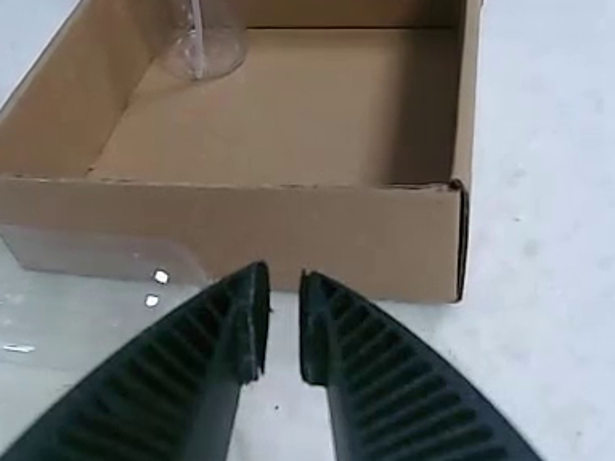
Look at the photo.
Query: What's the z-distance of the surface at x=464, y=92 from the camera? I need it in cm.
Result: Roughly 23.4 centimetres from the viewpoint.
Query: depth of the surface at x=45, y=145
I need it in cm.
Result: Looks like 28.9 centimetres.
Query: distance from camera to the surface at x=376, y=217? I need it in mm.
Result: Its depth is about 219 millimetres.
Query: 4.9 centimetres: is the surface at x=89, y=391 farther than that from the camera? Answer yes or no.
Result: Yes
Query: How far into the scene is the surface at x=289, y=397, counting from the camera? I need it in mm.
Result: Around 239 millimetres.
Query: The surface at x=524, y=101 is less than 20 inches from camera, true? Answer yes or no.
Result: Yes
